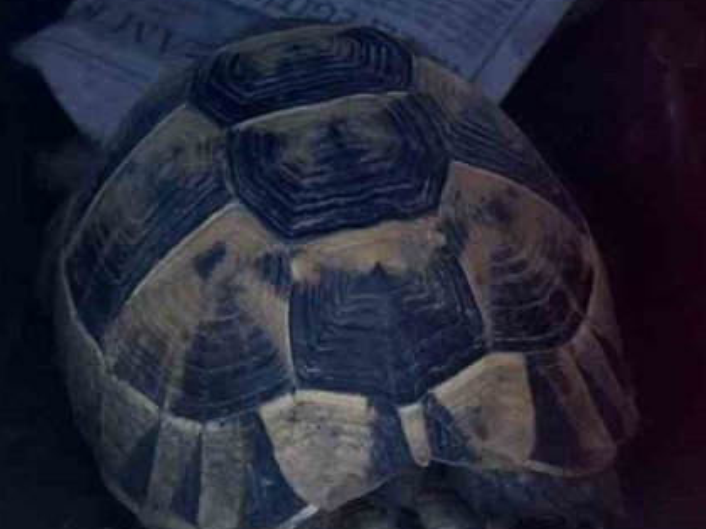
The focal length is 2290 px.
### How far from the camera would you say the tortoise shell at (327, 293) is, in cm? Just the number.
55.6

